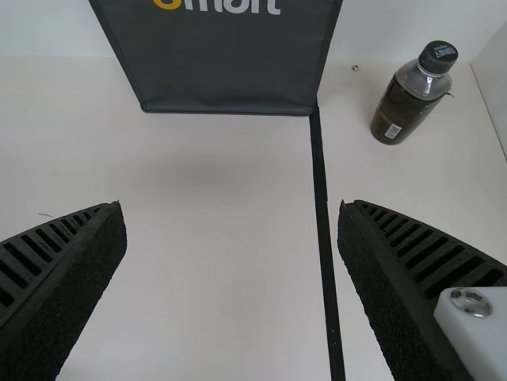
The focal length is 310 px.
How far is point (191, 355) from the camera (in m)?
0.380
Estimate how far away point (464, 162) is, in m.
0.501
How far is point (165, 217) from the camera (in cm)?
45.7
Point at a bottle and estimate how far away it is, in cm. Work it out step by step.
Position in the image: (408, 100)
Endpoints: (372, 134), (455, 49)
Apparent size = √((455 - 372)² + (134 - 49)²) = 119 px
True size ≈ 16.7 cm
Distance from the camera = focal length · true size / apparent size = 310 · 16.7 / 119 = 43.5 cm
